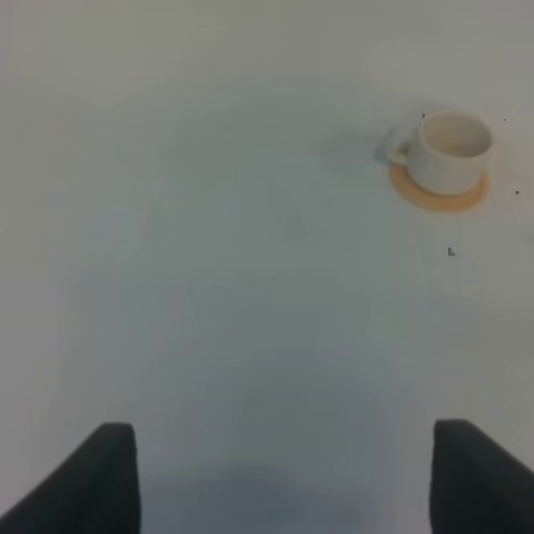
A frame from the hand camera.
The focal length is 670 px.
Prompt: Should you shift left or right to be lined up with the round orange coaster at (411, 189)?
Response: Right.

Prompt: Should you shift left or right to be lined up with the small white cylindrical teacup at (445, 155)?
Response: Right.

